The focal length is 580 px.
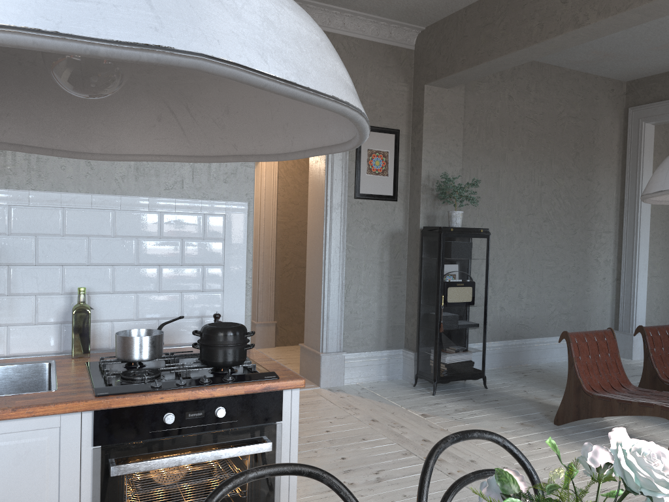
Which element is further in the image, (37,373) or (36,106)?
(37,373)

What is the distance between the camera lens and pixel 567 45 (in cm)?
414

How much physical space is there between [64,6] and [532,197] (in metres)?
6.43

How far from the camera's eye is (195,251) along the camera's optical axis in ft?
8.59

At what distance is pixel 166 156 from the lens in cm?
57

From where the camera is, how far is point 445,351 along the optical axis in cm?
506

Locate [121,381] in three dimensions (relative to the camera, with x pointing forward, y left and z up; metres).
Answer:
(1.97, 0.81, -0.44)

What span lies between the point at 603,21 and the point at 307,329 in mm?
3479

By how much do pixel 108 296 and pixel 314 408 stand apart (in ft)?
7.97

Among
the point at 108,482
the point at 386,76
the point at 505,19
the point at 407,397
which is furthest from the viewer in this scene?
the point at 386,76

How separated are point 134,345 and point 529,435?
9.76 ft

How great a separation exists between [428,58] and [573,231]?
273 centimetres

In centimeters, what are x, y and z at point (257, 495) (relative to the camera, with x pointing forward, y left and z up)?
(205, 36, -87)

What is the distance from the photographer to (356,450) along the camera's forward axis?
3.71m

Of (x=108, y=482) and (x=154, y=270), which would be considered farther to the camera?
(x=154, y=270)

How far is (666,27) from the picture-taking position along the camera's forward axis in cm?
516

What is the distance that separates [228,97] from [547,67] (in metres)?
6.48

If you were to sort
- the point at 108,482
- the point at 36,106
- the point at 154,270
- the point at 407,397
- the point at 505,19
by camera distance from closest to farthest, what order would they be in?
the point at 36,106, the point at 108,482, the point at 154,270, the point at 505,19, the point at 407,397

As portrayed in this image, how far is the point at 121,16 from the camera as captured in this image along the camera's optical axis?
0.74 feet

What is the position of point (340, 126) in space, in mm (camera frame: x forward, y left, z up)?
(442, 14, 95)

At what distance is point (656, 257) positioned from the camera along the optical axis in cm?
736

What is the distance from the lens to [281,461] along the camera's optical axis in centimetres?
210

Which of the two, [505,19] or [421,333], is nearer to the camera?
[505,19]
